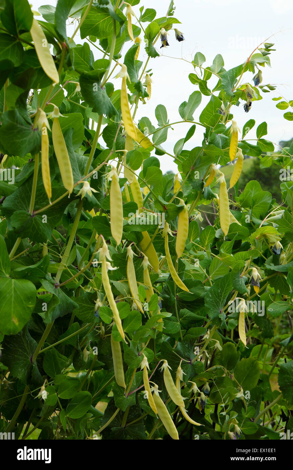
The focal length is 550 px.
* **depth of point (197, 167):** 66 centimeters
* **depth of the yellow pea pod at (111, 298):** 52 centimeters
* **Euclidean the green leaf at (96, 93)–the yellow pea pod at (111, 298):** 20 centimeters
* **the green leaf at (96, 93) compared to point (198, 166), nearer:** The green leaf at (96, 93)
* **depth of point (210, 305):** 72 centimeters
